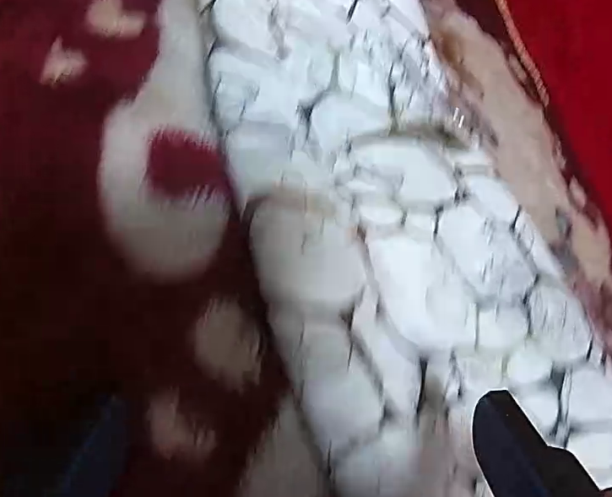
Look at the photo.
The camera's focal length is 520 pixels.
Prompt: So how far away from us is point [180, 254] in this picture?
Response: approx. 14 centimetres

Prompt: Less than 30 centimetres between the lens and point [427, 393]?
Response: yes

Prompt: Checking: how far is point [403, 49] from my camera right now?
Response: approx. 21 centimetres

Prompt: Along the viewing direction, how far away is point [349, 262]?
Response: approx. 15 centimetres

